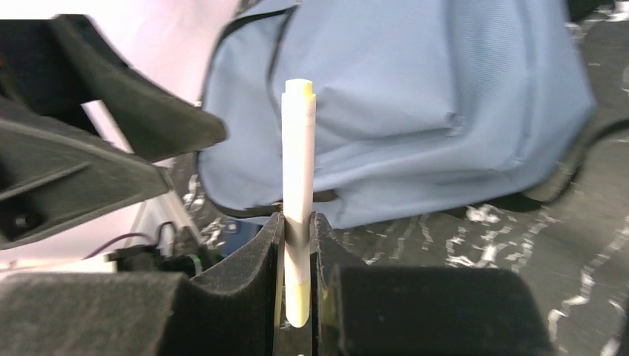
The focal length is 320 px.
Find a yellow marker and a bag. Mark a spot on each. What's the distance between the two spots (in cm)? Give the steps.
Yellow marker: pixel (297, 98), depth ~ 11.7 cm
Bag: pixel (455, 100), depth ~ 20.1 cm
Gap in the image plane ~ 9.6 cm
Depth gap = 20.1 - 11.7 = 8.4 cm
Distance = sqrt(gap in the image plane**2 + depth gap**2) = sqrt(9.6**2 + 8.4**2) = 12.8 cm
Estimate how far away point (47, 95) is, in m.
0.18
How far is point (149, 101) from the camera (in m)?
0.20
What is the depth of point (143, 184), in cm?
14.1
